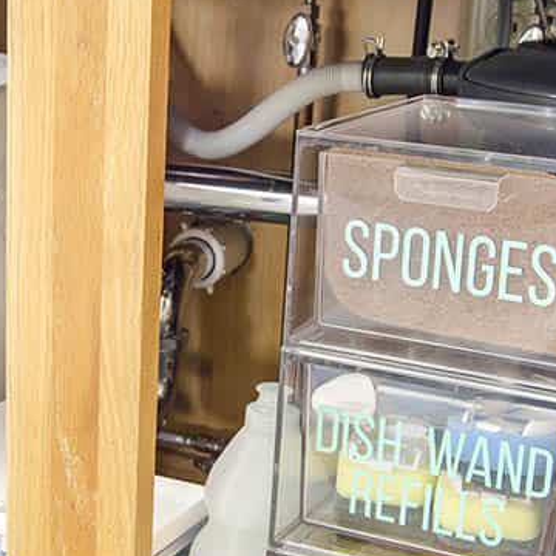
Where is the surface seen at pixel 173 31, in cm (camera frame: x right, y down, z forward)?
(-11, -26, 146)

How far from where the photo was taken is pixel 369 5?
136 cm

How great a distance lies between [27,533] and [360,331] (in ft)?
0.85

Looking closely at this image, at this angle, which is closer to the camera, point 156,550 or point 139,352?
point 139,352

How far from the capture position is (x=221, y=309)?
1495 mm

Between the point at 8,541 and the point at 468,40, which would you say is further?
the point at 468,40

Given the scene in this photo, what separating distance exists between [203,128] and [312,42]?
0.66ft

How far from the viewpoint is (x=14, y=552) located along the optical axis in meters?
0.90

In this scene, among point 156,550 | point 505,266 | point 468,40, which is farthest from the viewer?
point 468,40

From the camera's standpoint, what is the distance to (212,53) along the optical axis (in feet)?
4.76

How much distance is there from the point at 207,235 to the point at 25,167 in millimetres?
516

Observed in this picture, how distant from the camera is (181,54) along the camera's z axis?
4.81 ft

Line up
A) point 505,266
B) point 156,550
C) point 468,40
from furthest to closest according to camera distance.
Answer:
point 468,40
point 156,550
point 505,266

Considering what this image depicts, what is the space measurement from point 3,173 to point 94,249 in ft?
1.29

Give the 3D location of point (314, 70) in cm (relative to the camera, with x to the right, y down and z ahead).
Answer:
(3, -19, 125)

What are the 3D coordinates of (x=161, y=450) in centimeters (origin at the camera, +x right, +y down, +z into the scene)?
(-13, 19, 150)

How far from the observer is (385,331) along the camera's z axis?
0.84 m

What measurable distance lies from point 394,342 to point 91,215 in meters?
0.20

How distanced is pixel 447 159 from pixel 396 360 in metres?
0.13

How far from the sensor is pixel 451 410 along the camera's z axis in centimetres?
83

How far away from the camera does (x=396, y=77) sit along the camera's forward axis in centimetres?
119

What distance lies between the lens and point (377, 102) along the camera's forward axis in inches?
53.6
